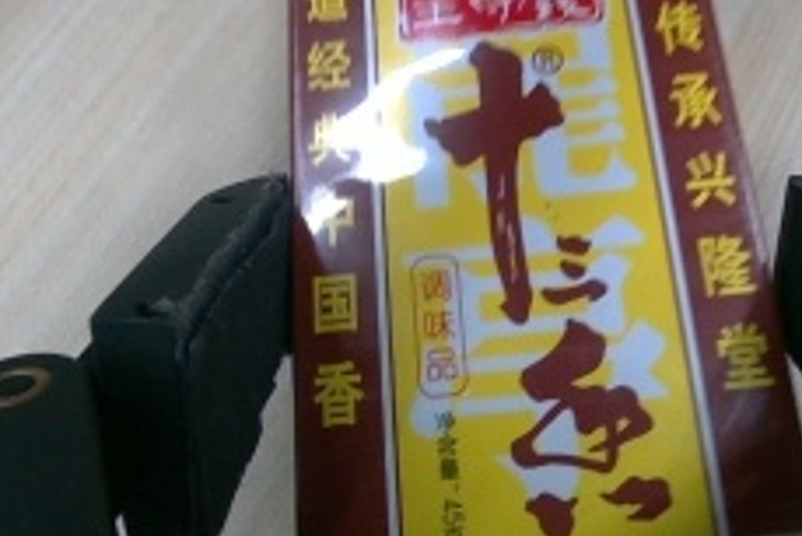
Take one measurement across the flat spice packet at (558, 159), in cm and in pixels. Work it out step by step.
True span ≈ 5.5 cm
Edges: (291, 167), (739, 154)
Span in the image = sqrt((739 - 291)^2 + (167 - 154)^2) = 448 px
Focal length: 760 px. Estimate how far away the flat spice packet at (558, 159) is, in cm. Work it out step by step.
Distance = focal length * true span / span in the image = 760 * 5.5 / 448 = 9.3 cm
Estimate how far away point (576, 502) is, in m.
0.083
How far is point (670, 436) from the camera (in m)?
0.085
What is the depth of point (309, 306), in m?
0.086
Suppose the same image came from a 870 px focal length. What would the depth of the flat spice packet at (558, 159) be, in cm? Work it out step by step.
Distance = focal length * true span / span in the image = 870 * 5.5 / 448 = 10.7 cm
